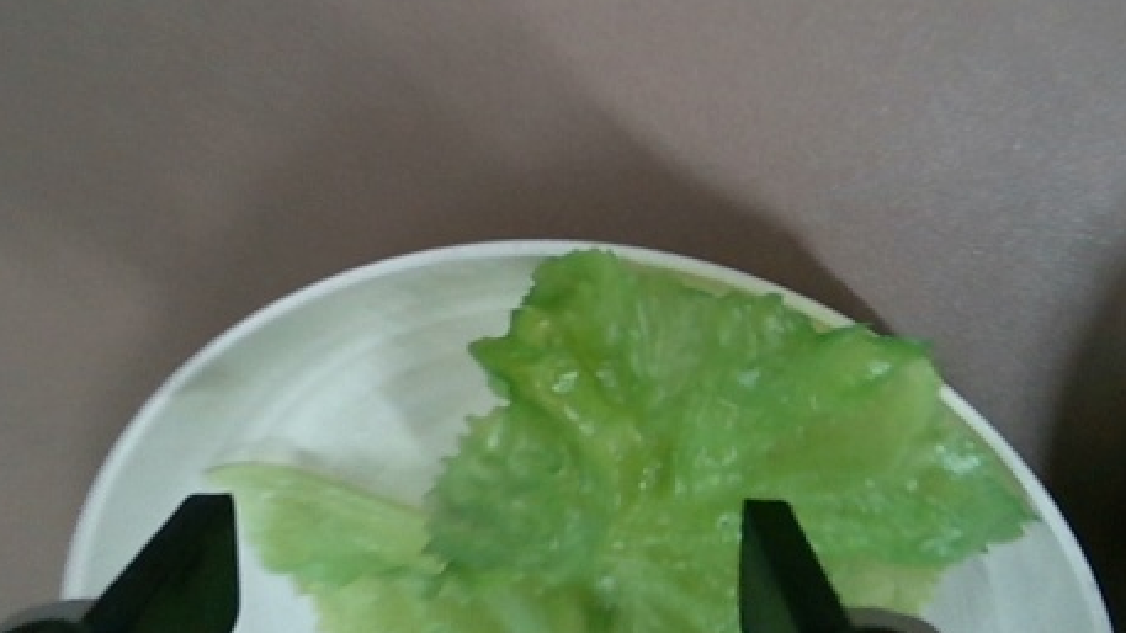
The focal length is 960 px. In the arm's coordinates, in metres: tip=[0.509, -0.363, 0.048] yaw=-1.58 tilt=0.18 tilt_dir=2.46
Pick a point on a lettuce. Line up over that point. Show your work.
Lettuce: pixel (570, 545)
Spot straight below the gripper: (499, 521)
Gap right in the image ≈ 0.011 m
Gap up in the image ≈ -0.014 m
Image right, in the arm's axes = (cos(yaw), sin(yaw)) = (cos(-1.58), sin(-1.58)) = (-0.009, -1.000)
Image up, in the arm's axes = (-sin(yaw), cos(yaw)) = (1.000, -0.009)
Move = gap right · image right + gap up · image up = 0.011 · (-0.009, -1.000) + (-0.014) · (1.000, -0.009) = (-0.014, -0.011) m
New position = tip + move = (0.509, -0.363) + (-0.014, -0.011) = (0.495, -0.374) m
Distance to move = √((-0.014)² + (-0.011)²) = 0.018 m
Already lined up (within 0.02 m)? 0.018 < 0.02, so yes
